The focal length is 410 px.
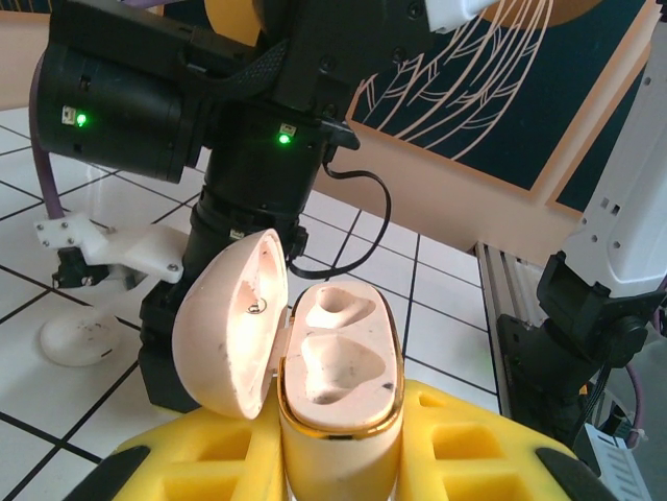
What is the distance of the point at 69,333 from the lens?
28.3 centimetres

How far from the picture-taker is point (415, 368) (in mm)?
393

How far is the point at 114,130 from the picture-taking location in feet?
0.562

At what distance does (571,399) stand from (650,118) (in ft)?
0.869

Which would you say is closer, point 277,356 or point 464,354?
point 277,356

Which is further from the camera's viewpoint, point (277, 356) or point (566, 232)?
point (566, 232)

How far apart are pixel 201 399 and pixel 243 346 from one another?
0.011m

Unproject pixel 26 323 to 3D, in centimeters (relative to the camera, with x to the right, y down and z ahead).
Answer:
(-22.5, 5.2, 30.2)

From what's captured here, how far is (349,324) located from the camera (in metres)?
0.091

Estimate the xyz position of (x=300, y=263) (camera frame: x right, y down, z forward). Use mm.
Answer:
(-36, 12, 480)

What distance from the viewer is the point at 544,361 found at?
0.398 meters

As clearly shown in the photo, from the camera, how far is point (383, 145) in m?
0.677

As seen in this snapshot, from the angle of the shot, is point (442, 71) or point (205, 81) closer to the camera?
point (205, 81)

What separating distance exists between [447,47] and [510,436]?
636 mm

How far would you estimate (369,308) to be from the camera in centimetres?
9.4

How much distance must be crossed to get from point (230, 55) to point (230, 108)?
0.026 metres

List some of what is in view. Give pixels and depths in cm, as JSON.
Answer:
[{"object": "pinkish-beige charging case", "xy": [339, 365], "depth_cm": 8.0}, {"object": "white disc", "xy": [78, 338], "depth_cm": 28.2}]

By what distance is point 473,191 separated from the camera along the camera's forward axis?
0.674 meters
